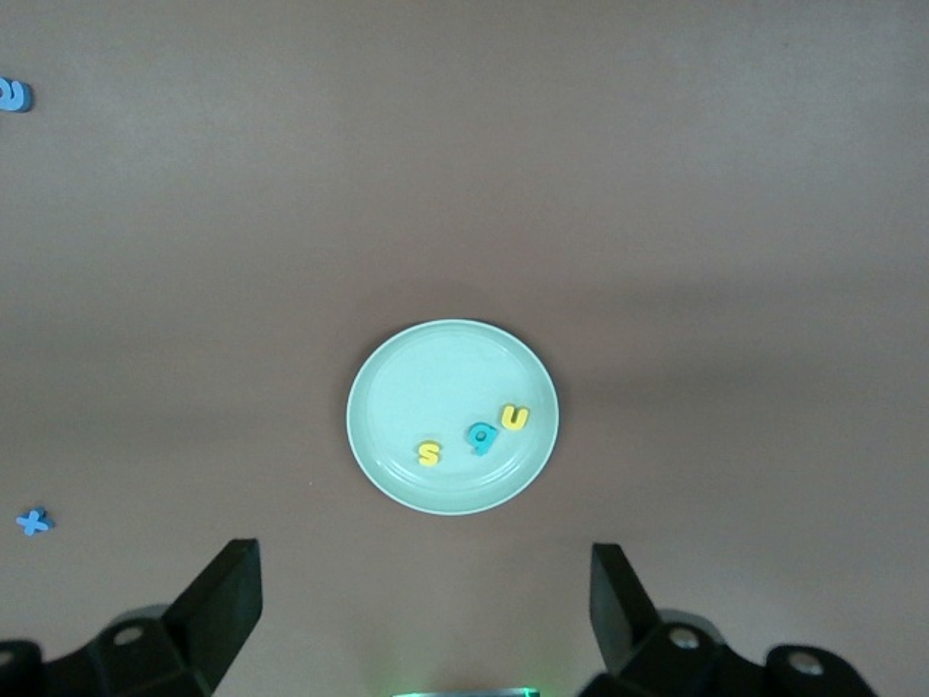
**Question:** Hey, how wide's the pale mint-green plate in millimetres? Format: JSON
**Answer:** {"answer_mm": 197}

